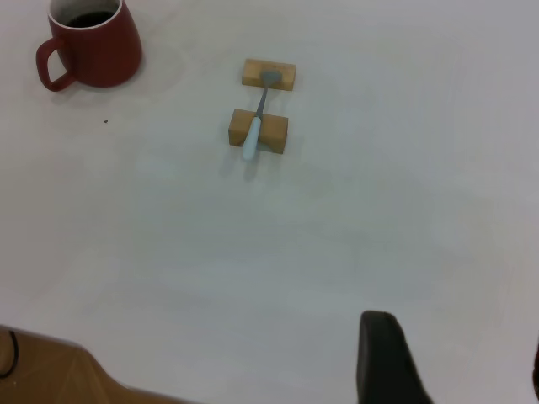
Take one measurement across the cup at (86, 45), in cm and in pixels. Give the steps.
Real size ≈ 10.7 cm
Opposite edges: (40, 45), (141, 45)
Size in pixels = 141 - 40 = 101 px
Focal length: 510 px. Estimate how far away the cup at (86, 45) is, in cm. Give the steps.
Distance from the camera = focal length · real size / size in pixels = 510 · 10.7 / 101 = 54.0 cm
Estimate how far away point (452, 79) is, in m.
0.622
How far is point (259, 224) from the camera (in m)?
0.518
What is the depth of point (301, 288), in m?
0.487
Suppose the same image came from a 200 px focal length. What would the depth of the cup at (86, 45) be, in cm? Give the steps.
Distance from the camera = focal length · real size / size in pixels = 200 · 10.7 / 101 = 21.2 cm
